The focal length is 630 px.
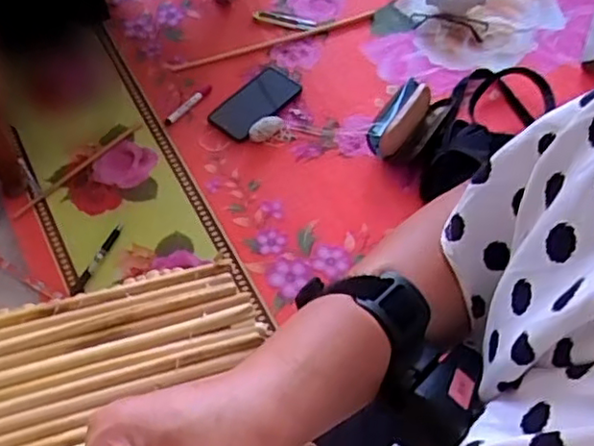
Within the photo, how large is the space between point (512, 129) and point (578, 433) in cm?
88.2

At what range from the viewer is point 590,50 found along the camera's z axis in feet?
3.920

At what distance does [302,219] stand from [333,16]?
429 mm

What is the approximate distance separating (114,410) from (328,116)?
862 millimetres

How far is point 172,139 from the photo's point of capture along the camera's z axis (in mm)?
1000

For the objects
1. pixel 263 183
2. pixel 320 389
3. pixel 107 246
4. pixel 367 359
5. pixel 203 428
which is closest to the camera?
pixel 203 428

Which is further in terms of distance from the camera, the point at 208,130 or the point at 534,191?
the point at 208,130

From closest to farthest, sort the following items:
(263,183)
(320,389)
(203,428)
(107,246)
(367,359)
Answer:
(203,428) → (320,389) → (367,359) → (107,246) → (263,183)

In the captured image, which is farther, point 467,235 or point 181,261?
point 181,261

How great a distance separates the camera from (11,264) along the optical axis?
0.866 m

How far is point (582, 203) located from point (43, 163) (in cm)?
104.5

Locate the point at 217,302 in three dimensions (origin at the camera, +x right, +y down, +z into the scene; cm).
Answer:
(-5.2, 5.2, 40.3)

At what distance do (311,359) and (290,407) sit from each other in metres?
0.027

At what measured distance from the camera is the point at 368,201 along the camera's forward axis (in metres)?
0.987

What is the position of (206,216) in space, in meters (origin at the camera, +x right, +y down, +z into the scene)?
(-0.137, -0.009, 0.940)

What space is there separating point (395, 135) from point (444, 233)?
65.5 cm

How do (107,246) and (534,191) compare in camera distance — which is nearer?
(534,191)

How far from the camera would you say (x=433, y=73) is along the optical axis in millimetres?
1127

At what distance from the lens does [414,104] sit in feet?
3.442

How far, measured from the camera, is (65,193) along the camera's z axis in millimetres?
937

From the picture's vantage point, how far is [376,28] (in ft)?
3.847

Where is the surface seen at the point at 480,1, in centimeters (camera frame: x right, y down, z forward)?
(31.0, -38.1, 119.9)

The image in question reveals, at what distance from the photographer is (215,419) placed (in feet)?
0.802
